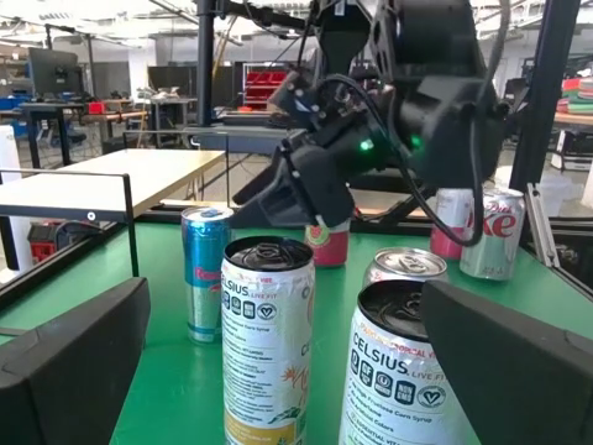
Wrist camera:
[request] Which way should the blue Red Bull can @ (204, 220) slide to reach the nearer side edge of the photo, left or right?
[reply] left
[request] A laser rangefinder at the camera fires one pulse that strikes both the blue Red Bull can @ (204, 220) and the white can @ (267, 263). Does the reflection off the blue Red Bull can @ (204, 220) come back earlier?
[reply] no
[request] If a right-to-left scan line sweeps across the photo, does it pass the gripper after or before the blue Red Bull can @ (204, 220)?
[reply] before
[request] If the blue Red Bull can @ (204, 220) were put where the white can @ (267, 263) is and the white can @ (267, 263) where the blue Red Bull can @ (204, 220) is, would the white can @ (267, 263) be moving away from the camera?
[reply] yes
